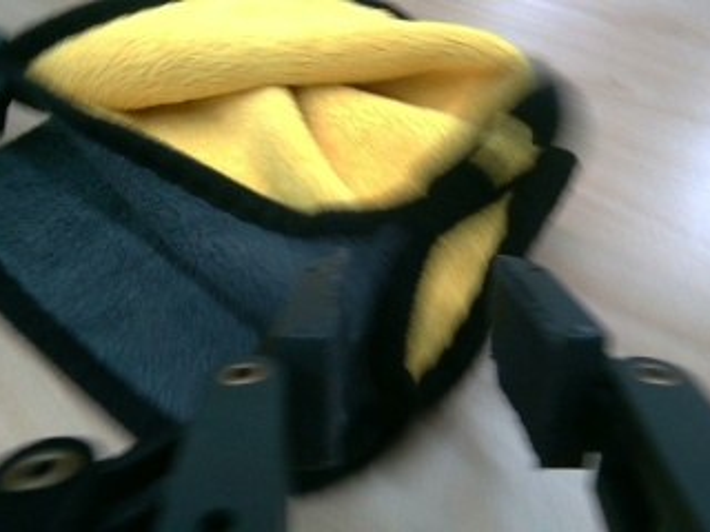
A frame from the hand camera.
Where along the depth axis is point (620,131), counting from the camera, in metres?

~0.192 meters

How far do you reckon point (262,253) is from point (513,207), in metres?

~0.076 meters

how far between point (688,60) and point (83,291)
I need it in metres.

~0.270 meters

